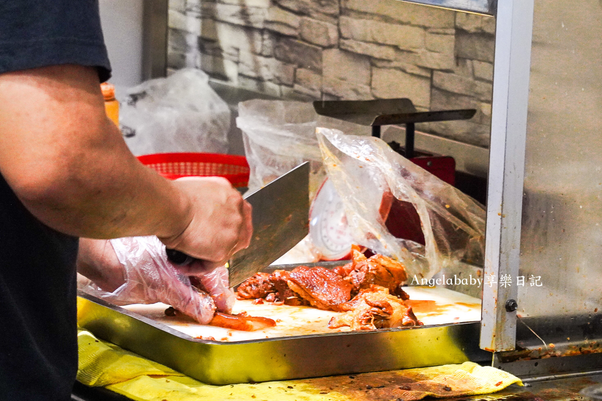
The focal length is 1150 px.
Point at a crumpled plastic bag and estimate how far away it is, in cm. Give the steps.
Pixel: (407, 184)
Edge pixels: (317, 133), (482, 261)
Span in the image = √((482 − 317)² + (261 − 133)²) = 209 px
Actual span ≈ 25.9 cm
Distance from the camera = focal length × actual span / span in the image = 1150 × 25.9 / 209 = 142.5 cm
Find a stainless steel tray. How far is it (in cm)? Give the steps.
Pixel: (282, 348)
Edge pixels: (79, 323), (490, 356)
Span in the image = √((490 − 79)² + (356 − 323)²) = 412 px
Actual span ≈ 44.4 cm
Distance from the camera = focal length × actual span / span in the image = 1150 × 44.4 / 412 = 123.9 cm
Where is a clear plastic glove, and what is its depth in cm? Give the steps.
Pixel: (164, 281)
Edge pixels: (82, 286), (233, 302)
Span in the image = √((233 − 82)² + (302 − 286)²) = 152 px
Actual span ≈ 17.3 cm
Distance from the camera = focal length × actual span / span in the image = 1150 × 17.3 / 152 = 130.9 cm
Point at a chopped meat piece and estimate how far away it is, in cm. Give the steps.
Pixel: (374, 311)
Edge pixels: (332, 317), (411, 310)
Span in the image = √((411 − 332)² + (317 − 310)²) = 79 px
Actual span ≈ 9.0 cm
Distance from the camera = focal length × actual span / span in the image = 1150 × 9.0 / 79 = 131.0 cm
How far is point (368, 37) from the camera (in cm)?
200.4
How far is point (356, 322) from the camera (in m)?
1.285
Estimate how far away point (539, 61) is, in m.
1.168
